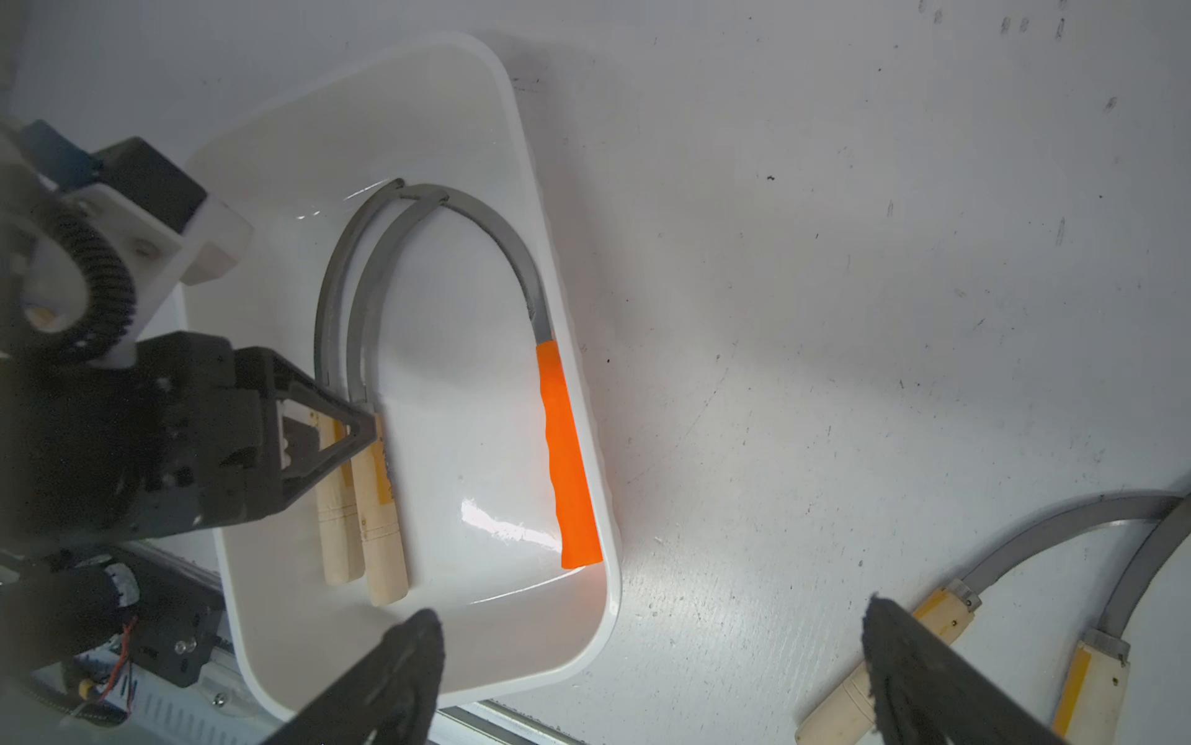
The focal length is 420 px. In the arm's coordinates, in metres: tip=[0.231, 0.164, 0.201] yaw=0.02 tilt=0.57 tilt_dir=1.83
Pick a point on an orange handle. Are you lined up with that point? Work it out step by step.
Orange handle: at (572, 498)
Where the gripper would land: (661, 491)
Error right in the image ~ -0.057 m
Error up in the image ~ -0.004 m
Image right, in the arm's axes = (cos(yaw), sin(yaw)) = (cos(0.02), sin(0.02)) = (1.000, 0.020)
Image up, in the arm's axes = (-sin(yaw), cos(yaw)) = (-0.020, 1.000)
Move = error right * image right + error up * image up = -0.057 * (1.000, 0.020) + (-0.004) * (-0.020, 1.000) = (-0.057, -0.005) m
Goal = tip + move = (0.231, 0.164) + (-0.057, -0.005) = (0.174, 0.159) m
Distance to move = sqrt((-0.057)**2 + (-0.005)**2) = 0.057 m
Lined up (within 0.02 m)? 0.057 >= 0.02, so no
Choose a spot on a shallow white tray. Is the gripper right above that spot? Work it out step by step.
Shallow white tray: at (415, 117)
Where the gripper would land: (661, 491)
Error right in the image ~ -0.165 m
Error up in the image ~ 0.235 m
Image right, in the arm's axes = (cos(yaw), sin(yaw)) = (cos(0.02), sin(0.02)) = (1.000, 0.020)
Image up, in the arm's axes = (-sin(yaw), cos(yaw)) = (-0.020, 1.000)
Move = error right * image right + error up * image up = -0.165 * (1.000, 0.020) + 0.235 * (-0.020, 1.000) = (-0.170, 0.232) m
Goal = tip + move = (0.231, 0.164) + (-0.170, 0.232) = (0.061, 0.396) m
Distance to move = sqrt((-0.170)**2 + 0.232**2) = 0.288 m
Lined up (within 0.02 m)? 0.288 >= 0.02, so no
